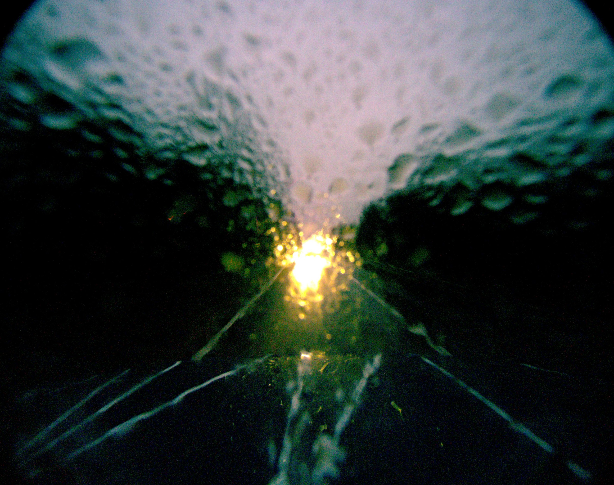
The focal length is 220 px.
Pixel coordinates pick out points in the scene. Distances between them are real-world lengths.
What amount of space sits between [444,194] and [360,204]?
26.5m

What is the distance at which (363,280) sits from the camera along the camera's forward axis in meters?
8.83

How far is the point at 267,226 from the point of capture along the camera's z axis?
43.1 m

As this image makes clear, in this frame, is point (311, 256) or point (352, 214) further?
point (311, 256)

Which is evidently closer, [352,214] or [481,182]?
[352,214]

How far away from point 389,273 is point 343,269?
2.56 m

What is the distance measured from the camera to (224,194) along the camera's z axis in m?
19.6

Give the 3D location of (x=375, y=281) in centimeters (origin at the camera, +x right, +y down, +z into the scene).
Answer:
(277, 149, 881)

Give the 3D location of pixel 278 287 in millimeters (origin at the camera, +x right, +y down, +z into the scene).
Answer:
(-1117, 1595, 8009)

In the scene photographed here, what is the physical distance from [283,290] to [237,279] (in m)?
4.54

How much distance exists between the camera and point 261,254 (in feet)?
116

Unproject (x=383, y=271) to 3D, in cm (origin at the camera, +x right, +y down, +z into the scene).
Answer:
(406, 143, 1156)

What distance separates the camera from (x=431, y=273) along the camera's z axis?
10521mm

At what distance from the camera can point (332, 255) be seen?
25.5 m

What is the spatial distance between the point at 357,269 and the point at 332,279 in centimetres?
329

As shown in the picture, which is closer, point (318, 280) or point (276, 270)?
point (318, 280)

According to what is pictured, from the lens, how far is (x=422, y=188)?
24.8 metres

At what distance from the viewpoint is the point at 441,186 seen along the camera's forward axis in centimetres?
2104

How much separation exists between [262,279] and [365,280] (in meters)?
4.87

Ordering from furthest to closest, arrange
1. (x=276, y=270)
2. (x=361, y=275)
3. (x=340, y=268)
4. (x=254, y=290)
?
(x=276, y=270), (x=340, y=268), (x=361, y=275), (x=254, y=290)

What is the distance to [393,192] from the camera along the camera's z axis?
2688 cm

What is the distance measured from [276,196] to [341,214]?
23.1 meters

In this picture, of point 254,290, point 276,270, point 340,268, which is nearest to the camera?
point 254,290
